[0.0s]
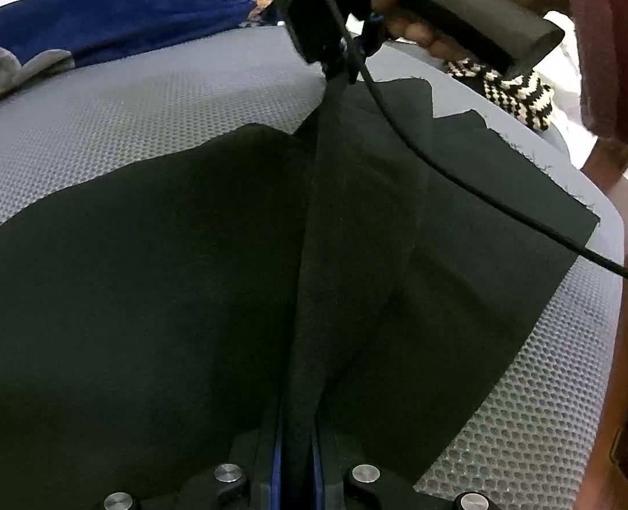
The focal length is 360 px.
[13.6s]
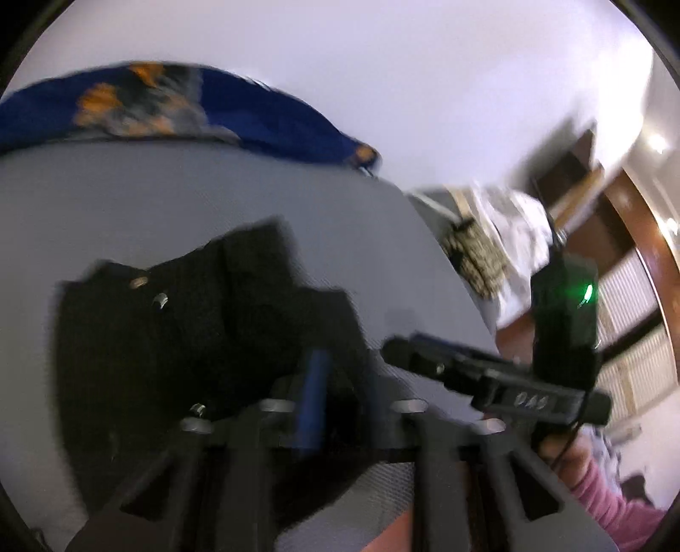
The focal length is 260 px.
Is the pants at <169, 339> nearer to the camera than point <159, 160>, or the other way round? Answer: the pants at <169, 339>
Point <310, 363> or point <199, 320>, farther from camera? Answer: point <199, 320>
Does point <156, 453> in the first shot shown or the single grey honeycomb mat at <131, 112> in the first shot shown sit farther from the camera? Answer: the single grey honeycomb mat at <131, 112> in the first shot shown
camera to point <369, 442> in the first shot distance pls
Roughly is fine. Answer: approx. 112 mm
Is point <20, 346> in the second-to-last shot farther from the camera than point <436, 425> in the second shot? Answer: yes
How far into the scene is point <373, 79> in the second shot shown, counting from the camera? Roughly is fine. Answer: approx. 440 mm
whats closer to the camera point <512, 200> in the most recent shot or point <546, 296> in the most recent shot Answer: point <546, 296> in the most recent shot
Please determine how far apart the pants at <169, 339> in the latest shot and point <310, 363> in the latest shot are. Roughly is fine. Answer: approx. 132 mm
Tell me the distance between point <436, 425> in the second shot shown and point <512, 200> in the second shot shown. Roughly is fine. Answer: approx. 1347 mm
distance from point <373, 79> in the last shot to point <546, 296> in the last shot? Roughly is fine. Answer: approx. 554 mm
